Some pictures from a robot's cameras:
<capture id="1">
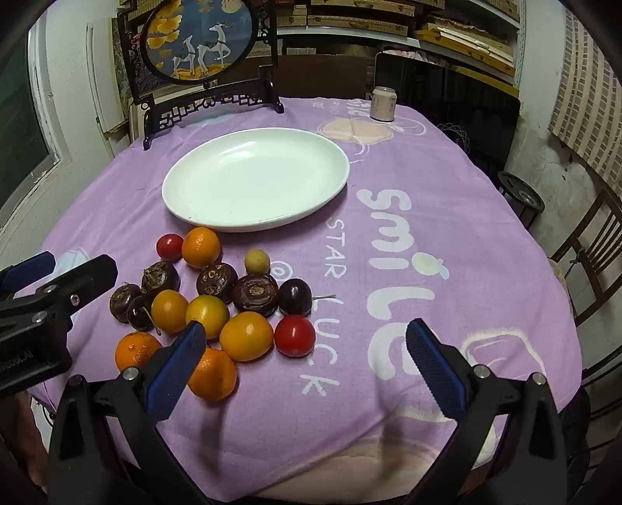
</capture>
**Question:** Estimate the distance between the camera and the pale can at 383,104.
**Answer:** Approximately 49.3 centimetres.

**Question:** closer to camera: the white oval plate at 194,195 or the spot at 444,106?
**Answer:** The white oval plate at 194,195.

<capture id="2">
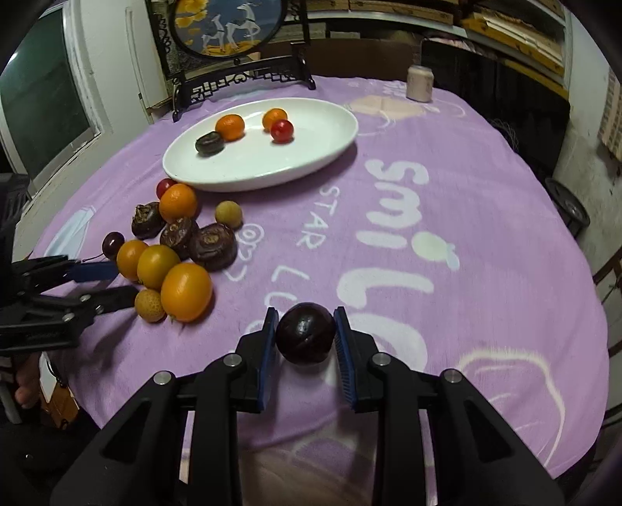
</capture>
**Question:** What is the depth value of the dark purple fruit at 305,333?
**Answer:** Approximately 10.1 centimetres.

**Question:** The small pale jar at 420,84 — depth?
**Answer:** Approximately 40.0 centimetres.

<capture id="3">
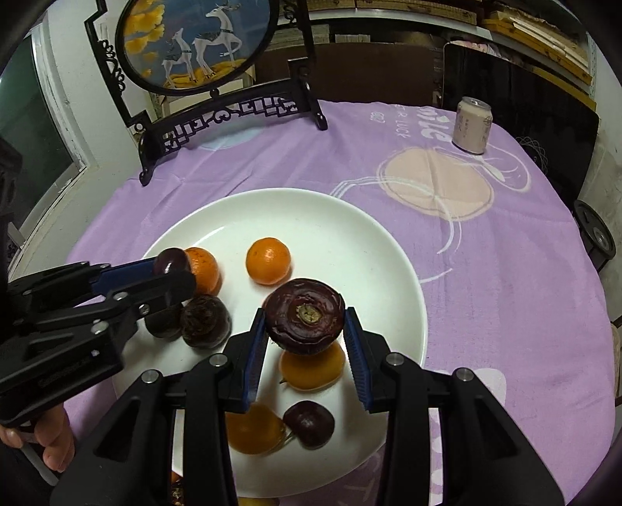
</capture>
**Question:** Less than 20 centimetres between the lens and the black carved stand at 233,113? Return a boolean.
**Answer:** False

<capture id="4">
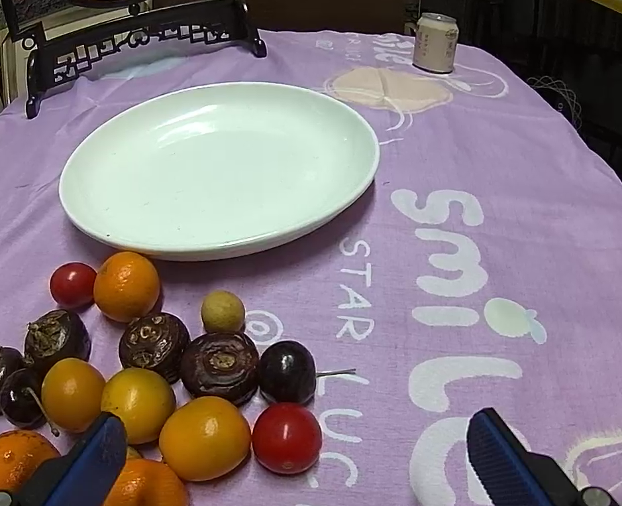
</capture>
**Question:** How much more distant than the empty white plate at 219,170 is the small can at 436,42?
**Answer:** Approximately 20.5 centimetres.

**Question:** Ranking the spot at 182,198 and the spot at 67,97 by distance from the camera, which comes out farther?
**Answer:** The spot at 67,97.

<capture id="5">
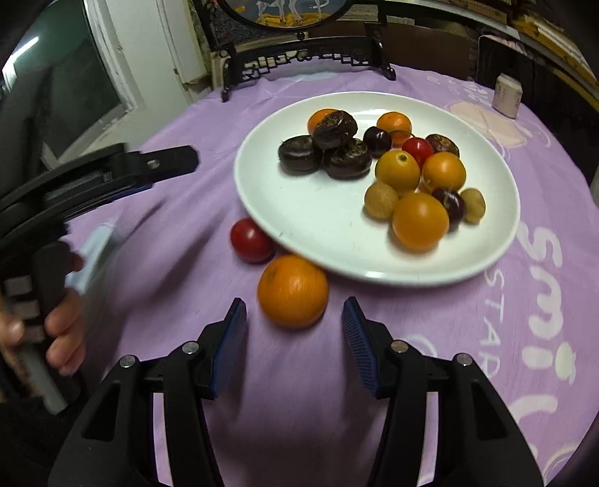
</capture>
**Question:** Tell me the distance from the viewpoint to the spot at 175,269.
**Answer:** Approximately 16.8 centimetres.

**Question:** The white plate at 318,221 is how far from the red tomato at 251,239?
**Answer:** Approximately 5.1 centimetres.

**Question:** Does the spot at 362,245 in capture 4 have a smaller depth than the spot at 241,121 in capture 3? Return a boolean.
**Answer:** True

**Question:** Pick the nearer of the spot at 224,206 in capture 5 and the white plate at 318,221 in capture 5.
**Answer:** The white plate at 318,221 in capture 5.

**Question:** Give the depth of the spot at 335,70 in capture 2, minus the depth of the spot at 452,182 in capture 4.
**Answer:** 63.1 centimetres.

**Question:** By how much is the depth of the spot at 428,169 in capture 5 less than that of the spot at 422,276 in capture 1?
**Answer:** 6.9 centimetres.

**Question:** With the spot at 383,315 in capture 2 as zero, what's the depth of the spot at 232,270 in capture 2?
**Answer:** Approximately 3.2 centimetres.

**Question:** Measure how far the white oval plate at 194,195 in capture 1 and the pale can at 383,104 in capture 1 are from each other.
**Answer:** Approximately 49.4 centimetres.

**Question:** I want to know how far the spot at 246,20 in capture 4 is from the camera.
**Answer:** Approximately 58.8 centimetres.

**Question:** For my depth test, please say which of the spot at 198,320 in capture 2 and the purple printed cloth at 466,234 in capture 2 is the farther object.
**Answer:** The purple printed cloth at 466,234 in capture 2.

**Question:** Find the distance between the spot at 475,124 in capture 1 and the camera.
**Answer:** Approximately 121.3 centimetres.

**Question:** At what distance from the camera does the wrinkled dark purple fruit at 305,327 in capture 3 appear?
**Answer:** Approximately 10.6 centimetres.

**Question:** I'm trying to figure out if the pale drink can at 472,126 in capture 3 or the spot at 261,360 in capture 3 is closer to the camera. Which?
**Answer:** The spot at 261,360 in capture 3.

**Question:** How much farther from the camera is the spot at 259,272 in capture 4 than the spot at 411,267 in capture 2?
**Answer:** 9.1 centimetres.

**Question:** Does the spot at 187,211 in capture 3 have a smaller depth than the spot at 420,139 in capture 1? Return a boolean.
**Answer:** True

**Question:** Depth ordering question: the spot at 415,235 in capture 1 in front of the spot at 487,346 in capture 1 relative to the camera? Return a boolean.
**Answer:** False

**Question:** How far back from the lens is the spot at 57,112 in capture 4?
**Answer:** Approximately 48.0 centimetres.

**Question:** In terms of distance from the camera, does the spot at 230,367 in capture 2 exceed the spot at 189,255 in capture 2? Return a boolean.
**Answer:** False

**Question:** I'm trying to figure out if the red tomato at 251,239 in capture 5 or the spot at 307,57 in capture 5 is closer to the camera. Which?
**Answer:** The red tomato at 251,239 in capture 5.

